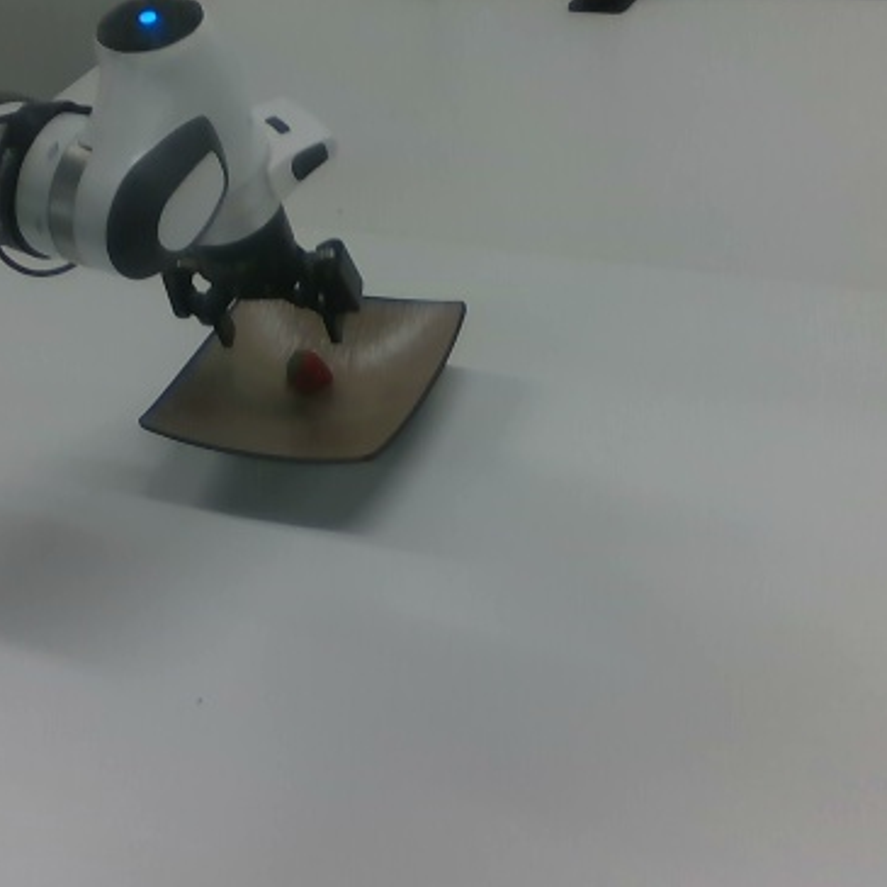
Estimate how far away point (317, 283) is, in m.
1.137
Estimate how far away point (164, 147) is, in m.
0.912
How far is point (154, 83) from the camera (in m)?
0.910
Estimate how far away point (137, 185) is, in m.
0.897
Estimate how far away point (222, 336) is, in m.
1.187
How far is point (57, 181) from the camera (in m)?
0.911
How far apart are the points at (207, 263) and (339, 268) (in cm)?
10.0
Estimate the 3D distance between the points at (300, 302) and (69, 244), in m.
0.252
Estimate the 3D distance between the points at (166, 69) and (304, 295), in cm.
26.9
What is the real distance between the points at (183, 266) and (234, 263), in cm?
7.7
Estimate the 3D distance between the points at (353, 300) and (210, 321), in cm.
12.3
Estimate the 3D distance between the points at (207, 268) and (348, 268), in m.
0.112
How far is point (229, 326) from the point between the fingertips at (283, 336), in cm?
4.4
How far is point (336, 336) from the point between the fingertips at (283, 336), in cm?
5.1
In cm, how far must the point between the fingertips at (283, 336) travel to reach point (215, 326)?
5.7
